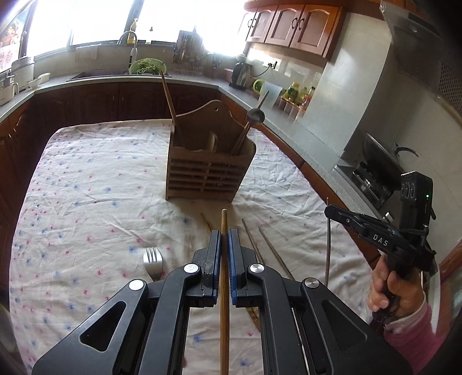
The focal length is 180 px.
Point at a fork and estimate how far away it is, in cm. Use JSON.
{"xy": [151, 257], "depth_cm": 23.5}
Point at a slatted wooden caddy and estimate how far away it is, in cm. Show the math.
Position in the image: (198, 173)
Edges: (168, 148), (255, 153)
Apparent size = sqrt((255 - 168)^2 + (153 - 148)^2) = 87 px
Actual size ≈ 14.7 cm
Distance from the camera = focal length * actual size / apparent size = 180 * 14.7 / 87 = 30.4 cm
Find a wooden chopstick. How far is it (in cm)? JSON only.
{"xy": [223, 284], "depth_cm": 10.4}
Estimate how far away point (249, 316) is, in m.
0.211
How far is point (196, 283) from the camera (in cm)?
7.0
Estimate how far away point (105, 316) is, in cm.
4.0
